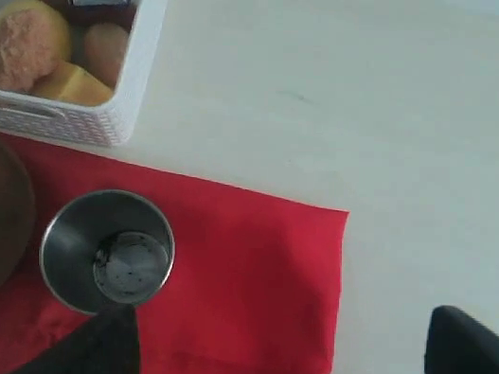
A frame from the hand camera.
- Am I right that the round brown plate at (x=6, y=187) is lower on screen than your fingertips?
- No.
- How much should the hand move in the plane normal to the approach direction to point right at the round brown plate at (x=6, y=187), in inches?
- It's 8.0 inches to the left and 1.3 inches down.
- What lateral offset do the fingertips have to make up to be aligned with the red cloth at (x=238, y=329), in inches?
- Something like 1.2 inches to the left.
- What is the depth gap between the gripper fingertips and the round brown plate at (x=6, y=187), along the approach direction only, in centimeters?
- That'd be 23.5 centimeters.
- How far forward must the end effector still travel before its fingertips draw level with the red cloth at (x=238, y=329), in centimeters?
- Around 19.3 centimeters to go.
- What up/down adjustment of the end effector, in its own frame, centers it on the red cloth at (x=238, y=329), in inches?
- The gripper's vertical error to the red cloth at (x=238, y=329), expressed in its own frame, is 5.2 inches down.
